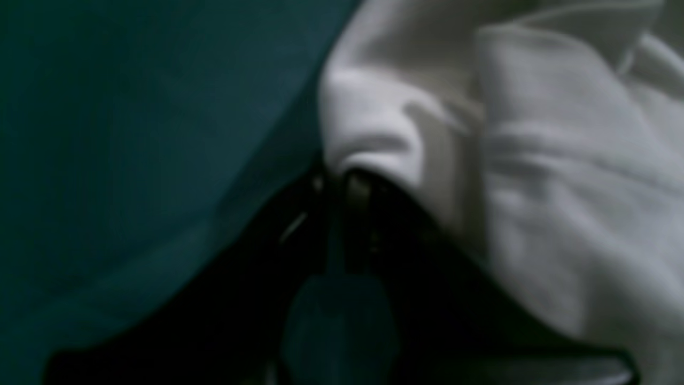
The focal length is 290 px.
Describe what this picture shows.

A blurry, dim close-up shows a dark gripper at the bottom next to folded white fabric, with a dark teal surface on the left.

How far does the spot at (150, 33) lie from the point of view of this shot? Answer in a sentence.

The image puts the spot at (150, 33) at a depth of 11.1 centimetres.

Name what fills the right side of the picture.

white or pale grey cloth

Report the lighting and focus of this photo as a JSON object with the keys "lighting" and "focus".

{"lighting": "dim", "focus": "blurry"}

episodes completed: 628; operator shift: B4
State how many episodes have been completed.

628 episodes

